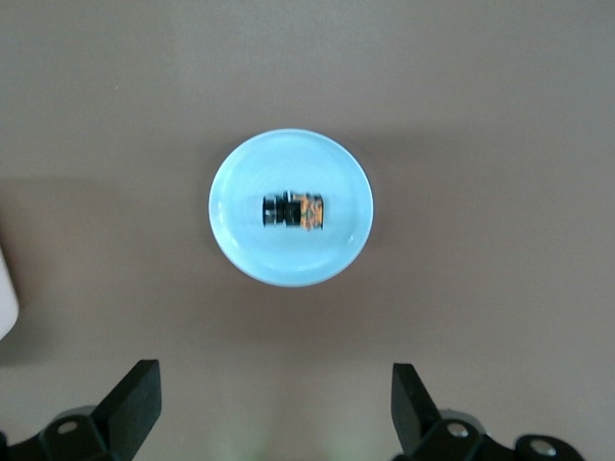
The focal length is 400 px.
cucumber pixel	no cucumber in view
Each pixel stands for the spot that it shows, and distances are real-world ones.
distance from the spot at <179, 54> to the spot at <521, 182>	0.40 m
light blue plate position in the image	<242, 177>
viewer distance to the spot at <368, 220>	0.45 m
